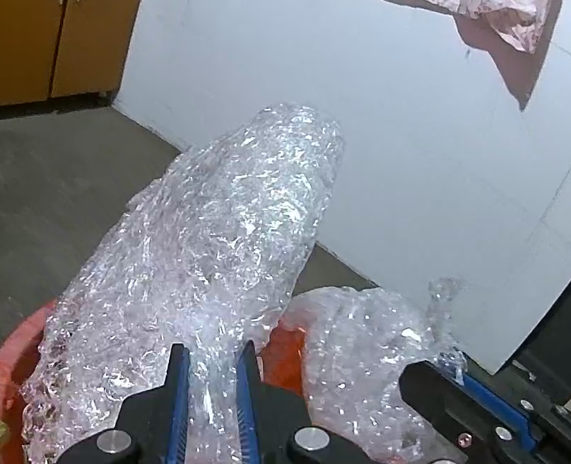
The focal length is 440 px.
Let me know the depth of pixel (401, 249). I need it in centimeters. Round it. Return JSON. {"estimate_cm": 132}
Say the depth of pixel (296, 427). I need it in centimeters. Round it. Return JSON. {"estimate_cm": 8}
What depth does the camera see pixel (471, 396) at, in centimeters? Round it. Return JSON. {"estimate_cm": 14}
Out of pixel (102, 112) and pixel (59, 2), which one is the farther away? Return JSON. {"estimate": "pixel (102, 112)"}
